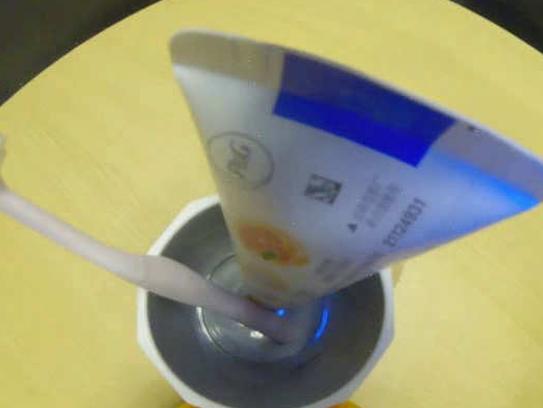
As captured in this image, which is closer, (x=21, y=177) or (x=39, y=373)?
(x=39, y=373)

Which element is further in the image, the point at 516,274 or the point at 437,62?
the point at 437,62

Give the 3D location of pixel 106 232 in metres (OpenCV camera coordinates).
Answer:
(-0.120, 0.021, 0.220)

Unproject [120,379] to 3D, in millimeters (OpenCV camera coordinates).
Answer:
(-108, 139, 186)

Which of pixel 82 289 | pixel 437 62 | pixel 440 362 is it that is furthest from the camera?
pixel 437 62

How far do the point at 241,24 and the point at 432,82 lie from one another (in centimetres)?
20.3

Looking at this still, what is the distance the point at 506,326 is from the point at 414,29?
342mm

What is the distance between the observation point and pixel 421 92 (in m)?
0.255

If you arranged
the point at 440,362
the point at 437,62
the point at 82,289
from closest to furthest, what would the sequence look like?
the point at 440,362 → the point at 82,289 → the point at 437,62

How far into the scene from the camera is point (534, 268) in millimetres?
189

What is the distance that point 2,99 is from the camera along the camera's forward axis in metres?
0.350

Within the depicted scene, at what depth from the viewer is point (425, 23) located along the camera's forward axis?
1.021 feet

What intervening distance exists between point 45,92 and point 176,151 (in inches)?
8.60

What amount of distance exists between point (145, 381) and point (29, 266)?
0.151m

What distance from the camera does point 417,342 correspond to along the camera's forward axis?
0.565 feet

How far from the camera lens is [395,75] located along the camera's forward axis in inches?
10.38

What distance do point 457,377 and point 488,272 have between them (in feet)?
0.271

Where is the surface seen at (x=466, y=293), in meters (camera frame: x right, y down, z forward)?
(0.129, 0.063, 0.183)

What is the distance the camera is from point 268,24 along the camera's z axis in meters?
0.302

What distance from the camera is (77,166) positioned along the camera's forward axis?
0.247 meters

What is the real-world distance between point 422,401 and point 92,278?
0.253 metres

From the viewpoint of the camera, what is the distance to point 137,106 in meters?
0.269
